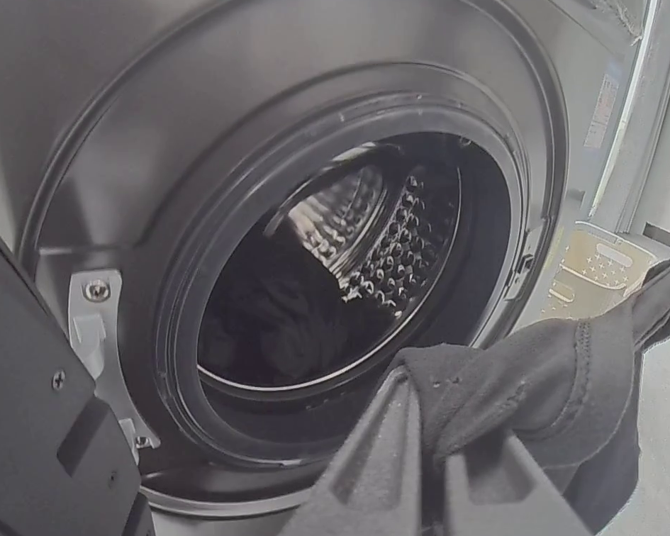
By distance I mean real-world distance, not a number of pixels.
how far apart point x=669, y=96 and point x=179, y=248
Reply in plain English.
distance from point x=669, y=96 to point x=179, y=248 is roughly 247.1 cm

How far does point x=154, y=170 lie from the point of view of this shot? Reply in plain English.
Point x=154, y=170 sits 14.7 cm from the camera.

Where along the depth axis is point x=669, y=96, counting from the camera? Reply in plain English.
Point x=669, y=96 appears at a camera distance of 138.3 cm.

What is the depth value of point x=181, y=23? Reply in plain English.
Point x=181, y=23 lies at roughly 11.6 cm from the camera.

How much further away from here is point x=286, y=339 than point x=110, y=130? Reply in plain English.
Subtracting the depth of point x=110, y=130 from that of point x=286, y=339 gives 28.3 cm.

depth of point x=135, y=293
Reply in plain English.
The camera sees point x=135, y=293 at a depth of 17.2 cm.

